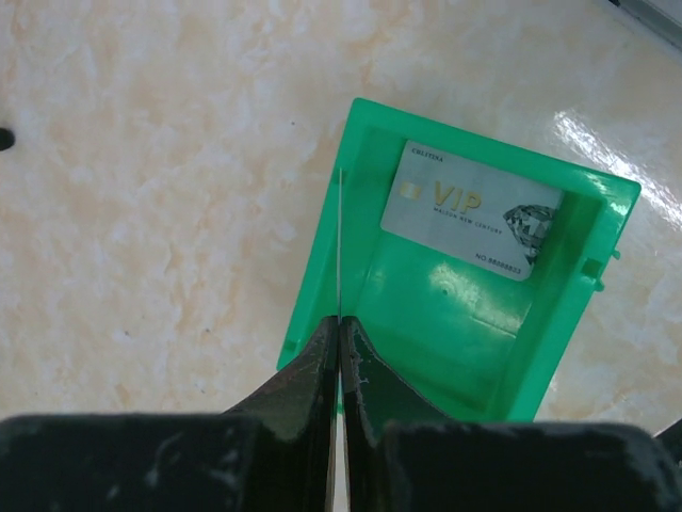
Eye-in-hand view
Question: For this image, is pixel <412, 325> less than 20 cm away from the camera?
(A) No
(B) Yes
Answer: A

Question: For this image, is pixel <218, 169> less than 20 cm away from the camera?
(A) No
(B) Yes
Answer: A

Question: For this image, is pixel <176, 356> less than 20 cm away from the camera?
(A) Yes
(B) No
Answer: B

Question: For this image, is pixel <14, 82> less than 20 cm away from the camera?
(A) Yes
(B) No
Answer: B

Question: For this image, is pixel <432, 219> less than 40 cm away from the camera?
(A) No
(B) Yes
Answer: B

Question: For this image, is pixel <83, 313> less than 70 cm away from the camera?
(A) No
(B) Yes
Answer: B

